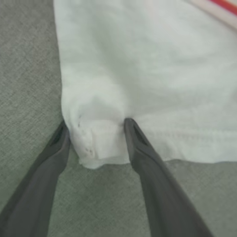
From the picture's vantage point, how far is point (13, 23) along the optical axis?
0.070 meters

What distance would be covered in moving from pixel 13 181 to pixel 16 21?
0.282 feet

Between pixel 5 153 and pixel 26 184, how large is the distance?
3.5 centimetres

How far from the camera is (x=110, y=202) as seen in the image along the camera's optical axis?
9.9 centimetres

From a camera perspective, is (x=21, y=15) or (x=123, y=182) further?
(x=123, y=182)

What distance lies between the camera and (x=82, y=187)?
0.093m

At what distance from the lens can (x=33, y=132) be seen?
81 mm

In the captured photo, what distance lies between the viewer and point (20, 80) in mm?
75

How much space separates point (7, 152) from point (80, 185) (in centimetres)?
4.5

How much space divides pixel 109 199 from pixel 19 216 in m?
0.057

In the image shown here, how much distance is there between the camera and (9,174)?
0.270 feet

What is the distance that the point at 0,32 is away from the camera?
0.069 meters

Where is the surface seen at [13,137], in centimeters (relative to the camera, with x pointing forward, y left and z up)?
(7.9, 5.6, -1.1)

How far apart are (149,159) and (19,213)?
5.7cm

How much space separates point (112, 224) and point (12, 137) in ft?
0.265

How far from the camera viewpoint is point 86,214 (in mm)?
97

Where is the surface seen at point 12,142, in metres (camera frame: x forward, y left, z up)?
(0.080, 0.057, -0.014)

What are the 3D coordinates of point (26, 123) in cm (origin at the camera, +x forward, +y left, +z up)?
(7.9, 4.9, -0.2)

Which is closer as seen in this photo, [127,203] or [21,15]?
[21,15]

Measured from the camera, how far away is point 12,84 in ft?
0.244
